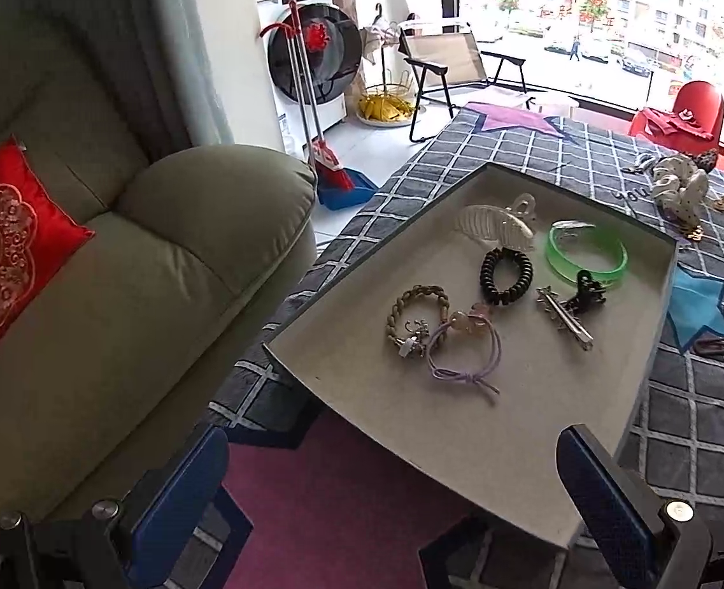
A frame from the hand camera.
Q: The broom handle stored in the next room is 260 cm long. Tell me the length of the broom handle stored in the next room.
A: The broom handle in the next room is 260 cm long.
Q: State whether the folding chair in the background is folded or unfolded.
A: Unfolded
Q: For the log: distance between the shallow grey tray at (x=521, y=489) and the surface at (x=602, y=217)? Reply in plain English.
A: The surface at (x=602, y=217) lies at a distance from the shallow grey tray at (x=521, y=489) of about 10.3 inches.
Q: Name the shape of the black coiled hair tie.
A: A round ring
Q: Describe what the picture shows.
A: A robot gripper is over a table where a shallow tray holds hair ties, clips and a green band, with a sofa to the left and chairs by a bright window behind.
